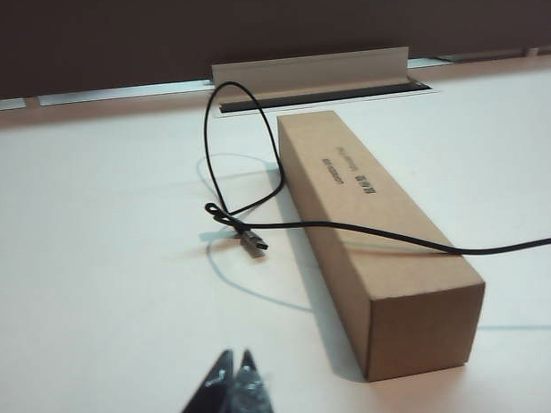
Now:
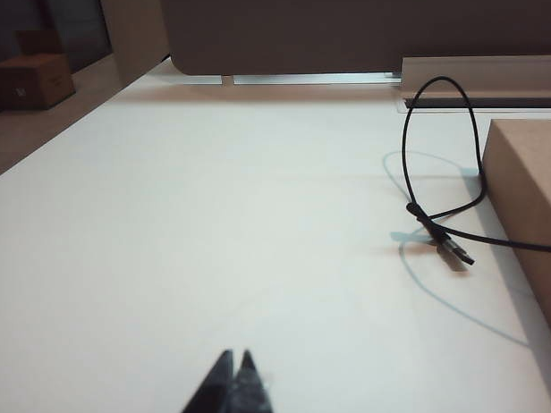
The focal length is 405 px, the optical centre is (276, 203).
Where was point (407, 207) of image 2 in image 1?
[206, 208]
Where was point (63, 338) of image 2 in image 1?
out of view
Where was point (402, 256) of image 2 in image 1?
[209, 253]
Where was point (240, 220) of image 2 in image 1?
[39, 253]
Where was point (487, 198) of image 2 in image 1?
[285, 186]
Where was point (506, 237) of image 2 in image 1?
[299, 218]
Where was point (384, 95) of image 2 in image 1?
[201, 102]
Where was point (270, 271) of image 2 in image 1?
[72, 300]
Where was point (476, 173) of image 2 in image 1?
[276, 166]
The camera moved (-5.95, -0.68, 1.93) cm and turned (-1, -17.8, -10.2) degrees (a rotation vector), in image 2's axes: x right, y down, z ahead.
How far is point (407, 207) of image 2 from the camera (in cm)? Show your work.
In image 1: (206, 208)
Lens distortion: small
Corrected for the turn = (206, 208) rotated by (1, 17.8, 10.2) degrees = (333, 200)
Shift in x = 333 − 407 = -74 px
Pixels from centre = 333 − 276 = 57 px
Depth = (focal length × move right − pixels from centre × move ahead) / shift = (405 × (-5.95) − 57 × 1.93) / (-74) = (-2409.75 − 110.01) / (-74) = -2519.76 / (-74) = 34.1 cm
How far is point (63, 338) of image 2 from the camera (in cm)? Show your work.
In image 1: out of view, so can't triangulate
Depth ≈ 28.5 cm
